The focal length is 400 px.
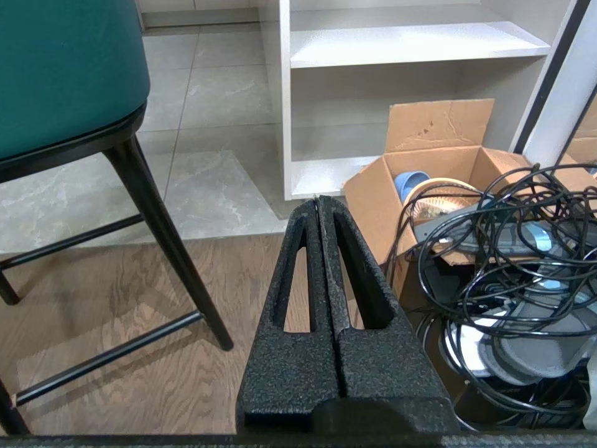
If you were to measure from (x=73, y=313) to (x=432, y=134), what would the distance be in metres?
0.93

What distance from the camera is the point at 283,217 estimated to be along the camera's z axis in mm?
1119

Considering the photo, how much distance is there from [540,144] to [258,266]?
72.7cm

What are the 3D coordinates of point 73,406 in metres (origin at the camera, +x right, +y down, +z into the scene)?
(-0.436, 0.351, 0.739)

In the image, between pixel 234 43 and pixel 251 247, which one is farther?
pixel 234 43

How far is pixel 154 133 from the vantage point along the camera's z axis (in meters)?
1.46

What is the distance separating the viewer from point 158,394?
759 mm

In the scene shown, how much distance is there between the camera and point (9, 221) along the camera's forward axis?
110.8 cm

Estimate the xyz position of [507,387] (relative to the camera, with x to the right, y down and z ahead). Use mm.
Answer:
(271, 212, 519)

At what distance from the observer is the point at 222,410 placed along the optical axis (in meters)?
0.74

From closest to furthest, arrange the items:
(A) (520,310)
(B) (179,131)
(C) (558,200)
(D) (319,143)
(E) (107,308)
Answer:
1. (A) (520,310)
2. (C) (558,200)
3. (E) (107,308)
4. (D) (319,143)
5. (B) (179,131)

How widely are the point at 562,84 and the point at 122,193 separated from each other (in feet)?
3.86

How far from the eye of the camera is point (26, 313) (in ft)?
2.91

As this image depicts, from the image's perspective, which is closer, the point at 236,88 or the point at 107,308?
the point at 107,308

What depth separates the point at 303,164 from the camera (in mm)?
1103

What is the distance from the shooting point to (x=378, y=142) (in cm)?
118.8

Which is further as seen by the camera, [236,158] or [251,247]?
[236,158]

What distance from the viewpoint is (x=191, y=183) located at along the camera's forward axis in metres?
1.24

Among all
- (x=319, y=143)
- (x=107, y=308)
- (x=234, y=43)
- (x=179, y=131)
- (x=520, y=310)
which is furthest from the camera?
(x=234, y=43)

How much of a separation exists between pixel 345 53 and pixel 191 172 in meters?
0.68

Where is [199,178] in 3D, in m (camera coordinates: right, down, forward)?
(-0.320, -0.146, 1.256)

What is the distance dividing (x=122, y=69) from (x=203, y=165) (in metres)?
0.90

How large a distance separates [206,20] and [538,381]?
2.44m
